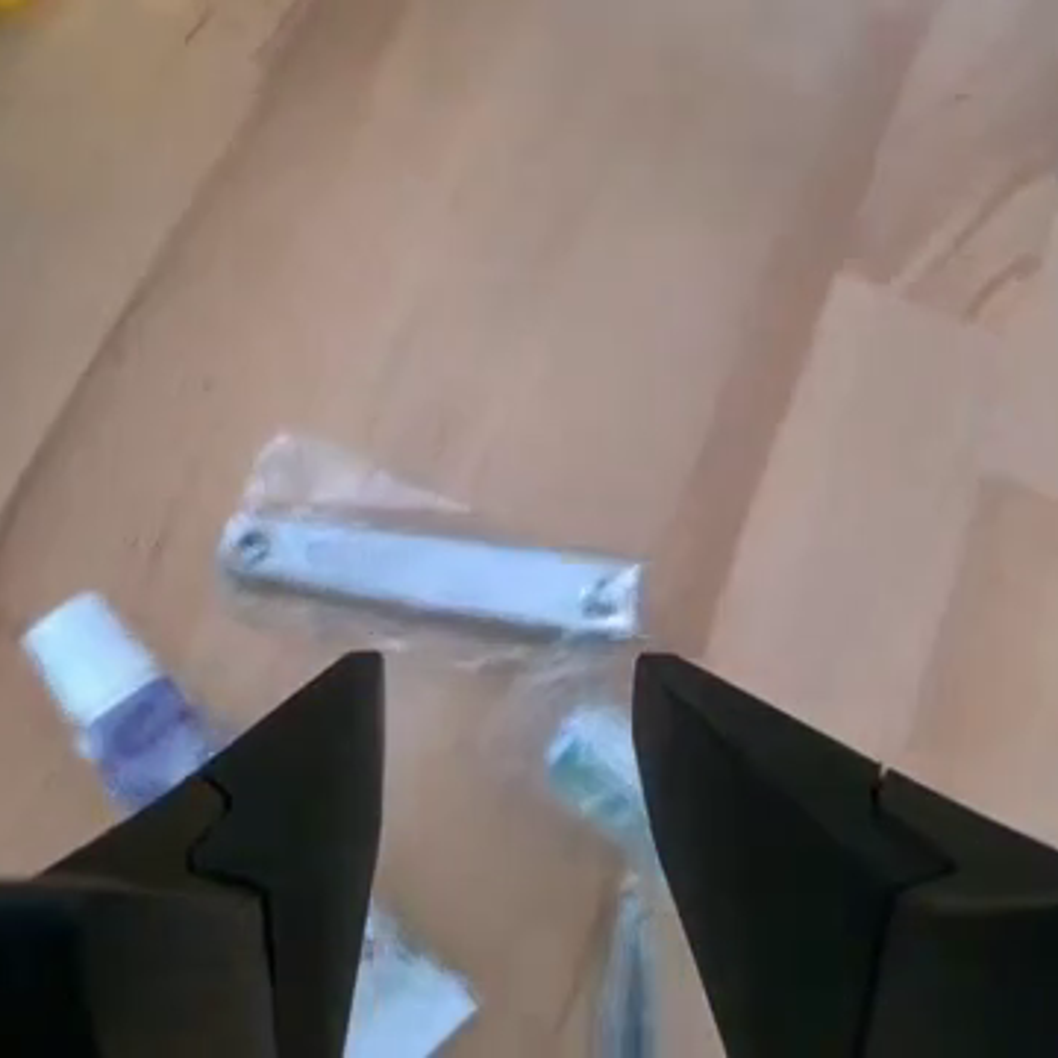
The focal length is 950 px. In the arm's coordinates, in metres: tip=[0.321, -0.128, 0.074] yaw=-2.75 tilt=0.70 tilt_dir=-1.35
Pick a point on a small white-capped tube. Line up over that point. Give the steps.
Small white-capped tube: pixel (113, 683)
Spot straight below the gripper: (426, 770)
Error right in the picture ≈ -0.057 m
Error up in the picture ≈ 0.012 m
Picture right, in the arm's axes = (cos(yaw), sin(yaw)) = (cos(-2.75), sin(-2.75)) = (-0.924, -0.382)
Picture up, in the arm's axes = (-sin(yaw), cos(yaw)) = (0.382, -0.924)
Move = error right × picture right + error up × picture up = -0.057 × (-0.924, -0.382) + 0.012 × (0.382, -0.924) = (0.057, 0.011) m
Target = tip + move = (0.321, -0.128) + (0.057, 0.011) = (0.378, -0.117) m
Length of the move = √(0.057² + 0.011²) = 0.058 m
Already lined up (within 0.02 m)? 0.058 ≥ 0.02, so no
